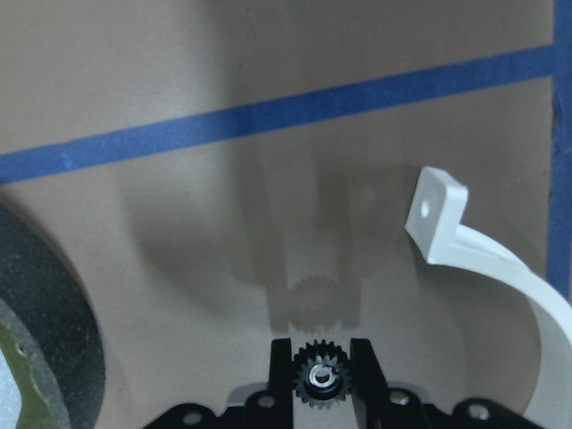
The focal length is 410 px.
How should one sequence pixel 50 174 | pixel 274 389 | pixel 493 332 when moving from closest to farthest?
pixel 274 389, pixel 50 174, pixel 493 332

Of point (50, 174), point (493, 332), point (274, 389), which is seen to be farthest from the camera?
point (493, 332)

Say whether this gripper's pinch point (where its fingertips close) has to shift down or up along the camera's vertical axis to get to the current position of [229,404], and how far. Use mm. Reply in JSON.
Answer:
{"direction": "down", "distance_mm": 21}

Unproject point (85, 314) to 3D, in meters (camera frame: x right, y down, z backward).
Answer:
(-0.077, 0.037, -0.156)

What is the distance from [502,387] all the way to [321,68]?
15.8cm

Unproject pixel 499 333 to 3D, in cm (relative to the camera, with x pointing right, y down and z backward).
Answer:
(8.8, 4.9, -17.3)

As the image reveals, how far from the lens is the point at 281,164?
0.473 feet

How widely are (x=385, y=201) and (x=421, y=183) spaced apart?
0.014 metres

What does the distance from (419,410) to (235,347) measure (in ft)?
0.273

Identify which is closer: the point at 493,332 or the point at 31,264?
the point at 31,264

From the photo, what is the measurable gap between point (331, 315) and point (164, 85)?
10.5 cm

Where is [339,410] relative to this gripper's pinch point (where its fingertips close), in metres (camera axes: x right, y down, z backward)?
(0.010, 0.029, -0.024)

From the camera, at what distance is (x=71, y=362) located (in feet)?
0.465

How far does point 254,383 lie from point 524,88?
5.96 inches

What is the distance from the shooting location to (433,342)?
174 millimetres

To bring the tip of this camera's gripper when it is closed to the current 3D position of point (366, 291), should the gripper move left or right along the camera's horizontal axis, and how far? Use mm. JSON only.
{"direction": "right", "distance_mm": 19}

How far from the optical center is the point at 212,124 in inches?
5.44

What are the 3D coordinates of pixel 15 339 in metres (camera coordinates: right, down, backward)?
(-0.084, 0.038, -0.127)

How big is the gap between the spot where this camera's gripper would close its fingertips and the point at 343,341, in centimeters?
1.6

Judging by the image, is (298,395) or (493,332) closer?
(298,395)

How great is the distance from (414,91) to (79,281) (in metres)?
0.138

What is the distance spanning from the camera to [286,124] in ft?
0.458

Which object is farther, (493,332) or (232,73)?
(493,332)

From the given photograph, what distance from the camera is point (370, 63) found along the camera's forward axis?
5.28 inches

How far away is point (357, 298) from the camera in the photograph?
0.165 metres

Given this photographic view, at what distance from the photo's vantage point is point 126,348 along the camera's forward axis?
16.7 cm

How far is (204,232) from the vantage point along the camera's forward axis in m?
0.152
